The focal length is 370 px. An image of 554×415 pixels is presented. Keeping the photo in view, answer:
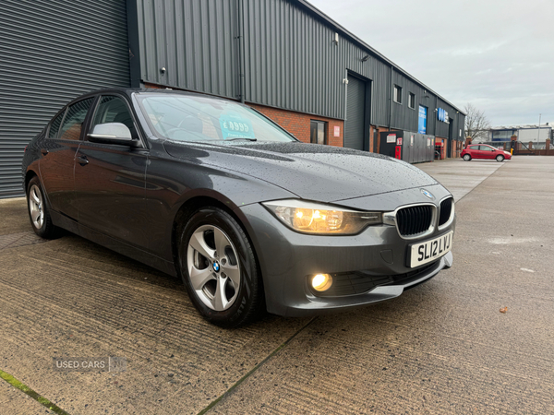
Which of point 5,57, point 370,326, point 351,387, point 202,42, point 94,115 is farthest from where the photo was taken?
point 202,42

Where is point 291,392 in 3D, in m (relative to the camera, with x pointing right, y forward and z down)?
(0.06, 1.61, 0.80)

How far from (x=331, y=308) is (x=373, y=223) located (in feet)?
1.52

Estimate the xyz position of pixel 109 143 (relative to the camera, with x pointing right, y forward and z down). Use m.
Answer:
(-1.15, 2.57, -0.44)

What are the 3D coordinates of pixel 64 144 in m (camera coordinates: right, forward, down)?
(-1.92, 3.38, -0.57)

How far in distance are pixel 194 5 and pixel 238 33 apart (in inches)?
69.9

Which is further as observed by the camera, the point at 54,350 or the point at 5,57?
the point at 5,57

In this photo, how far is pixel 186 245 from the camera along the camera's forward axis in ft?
7.24

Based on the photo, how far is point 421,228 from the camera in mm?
2102

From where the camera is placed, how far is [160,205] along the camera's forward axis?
7.52ft

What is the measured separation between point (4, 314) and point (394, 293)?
229cm

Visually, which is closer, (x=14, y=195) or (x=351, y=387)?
(x=351, y=387)

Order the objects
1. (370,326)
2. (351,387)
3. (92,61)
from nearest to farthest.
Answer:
1. (351,387)
2. (370,326)
3. (92,61)

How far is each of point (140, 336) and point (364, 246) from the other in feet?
4.24

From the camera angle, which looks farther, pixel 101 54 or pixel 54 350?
pixel 101 54

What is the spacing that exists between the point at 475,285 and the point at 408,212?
1.34 m

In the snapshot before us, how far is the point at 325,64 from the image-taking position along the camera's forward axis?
15.6m

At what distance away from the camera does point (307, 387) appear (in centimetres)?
165

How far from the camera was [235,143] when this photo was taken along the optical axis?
2.62m

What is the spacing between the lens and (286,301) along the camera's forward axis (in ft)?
5.99

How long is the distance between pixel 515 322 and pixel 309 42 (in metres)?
14.1

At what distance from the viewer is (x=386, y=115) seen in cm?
2300

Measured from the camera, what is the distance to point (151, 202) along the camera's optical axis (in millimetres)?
2342
